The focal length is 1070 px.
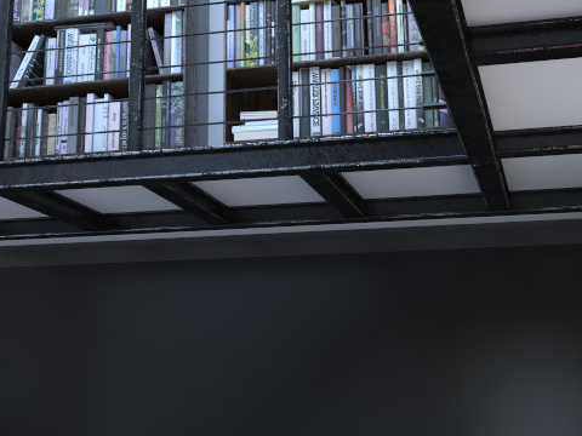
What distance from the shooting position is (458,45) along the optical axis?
2201mm

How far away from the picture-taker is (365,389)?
4.18 meters

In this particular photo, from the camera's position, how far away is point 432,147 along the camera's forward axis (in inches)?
127

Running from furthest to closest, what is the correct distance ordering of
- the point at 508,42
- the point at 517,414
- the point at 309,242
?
the point at 309,242 > the point at 517,414 > the point at 508,42

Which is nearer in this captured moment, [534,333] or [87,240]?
[534,333]

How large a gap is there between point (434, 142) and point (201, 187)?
1.00 m

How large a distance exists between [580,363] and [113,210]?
1856 millimetres

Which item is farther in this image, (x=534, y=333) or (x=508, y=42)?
(x=534, y=333)

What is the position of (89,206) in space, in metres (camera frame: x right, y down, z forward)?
(-0.79, -0.04, 4.21)

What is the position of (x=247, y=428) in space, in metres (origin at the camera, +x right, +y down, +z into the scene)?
(-0.17, 0.81, 4.26)

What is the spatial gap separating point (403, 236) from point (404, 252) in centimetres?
6

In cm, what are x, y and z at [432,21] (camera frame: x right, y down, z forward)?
(27, -38, 206)

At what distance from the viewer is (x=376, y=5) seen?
405 centimetres

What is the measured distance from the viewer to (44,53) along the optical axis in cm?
441

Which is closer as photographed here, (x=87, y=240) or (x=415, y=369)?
(x=415, y=369)

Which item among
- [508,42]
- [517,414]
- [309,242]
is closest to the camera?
[508,42]

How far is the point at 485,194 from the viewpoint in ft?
12.2

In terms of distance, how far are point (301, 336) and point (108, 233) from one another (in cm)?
88

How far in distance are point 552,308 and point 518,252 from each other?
236 mm

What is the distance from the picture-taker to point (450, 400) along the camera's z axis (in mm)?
4104

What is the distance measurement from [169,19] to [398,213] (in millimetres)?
1187

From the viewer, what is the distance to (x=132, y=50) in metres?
3.51

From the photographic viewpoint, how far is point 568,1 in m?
2.18
